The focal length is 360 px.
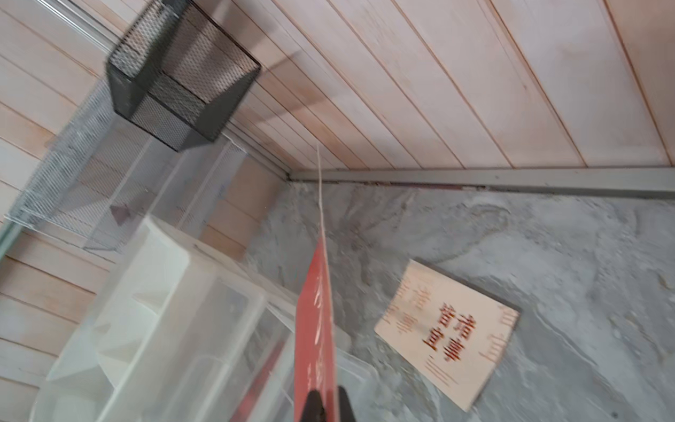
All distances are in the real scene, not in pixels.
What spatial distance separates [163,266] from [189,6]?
0.279 meters

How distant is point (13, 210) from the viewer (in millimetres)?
597

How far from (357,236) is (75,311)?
2.191 ft

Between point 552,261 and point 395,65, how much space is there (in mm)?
251

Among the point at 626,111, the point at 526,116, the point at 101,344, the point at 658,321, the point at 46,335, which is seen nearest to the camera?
the point at 658,321

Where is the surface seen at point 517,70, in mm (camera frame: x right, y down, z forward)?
(162, -118, 325)

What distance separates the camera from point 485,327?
0.342 m

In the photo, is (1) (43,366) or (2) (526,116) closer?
(2) (526,116)

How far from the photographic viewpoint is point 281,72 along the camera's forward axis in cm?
56.7

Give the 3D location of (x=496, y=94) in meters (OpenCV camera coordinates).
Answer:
(0.160, -0.109, 0.364)

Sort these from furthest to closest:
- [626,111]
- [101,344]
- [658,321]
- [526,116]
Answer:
[101,344] → [526,116] → [626,111] → [658,321]

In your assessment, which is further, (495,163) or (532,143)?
(495,163)

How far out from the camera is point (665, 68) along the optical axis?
0.827ft

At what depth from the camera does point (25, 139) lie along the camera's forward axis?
701mm

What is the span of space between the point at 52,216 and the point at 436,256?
683 millimetres

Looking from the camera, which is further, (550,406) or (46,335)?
(46,335)

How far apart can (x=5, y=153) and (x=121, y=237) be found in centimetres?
26.8

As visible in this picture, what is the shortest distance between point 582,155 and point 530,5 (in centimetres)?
16.6

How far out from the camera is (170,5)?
374mm

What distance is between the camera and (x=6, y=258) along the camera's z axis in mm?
719

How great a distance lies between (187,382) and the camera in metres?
0.380

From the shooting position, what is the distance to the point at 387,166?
2.079 feet

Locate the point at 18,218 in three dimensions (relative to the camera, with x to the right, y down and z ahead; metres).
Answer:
(-0.548, 0.012, 0.603)
